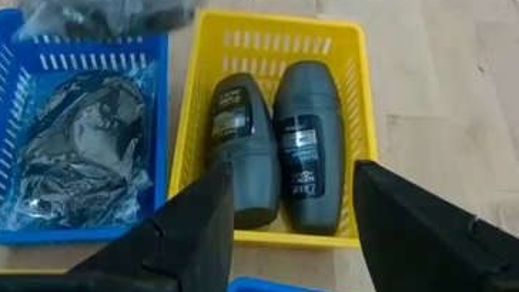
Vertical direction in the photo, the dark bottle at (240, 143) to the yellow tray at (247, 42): up.
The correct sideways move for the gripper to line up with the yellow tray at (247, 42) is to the left.
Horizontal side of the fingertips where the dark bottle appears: left
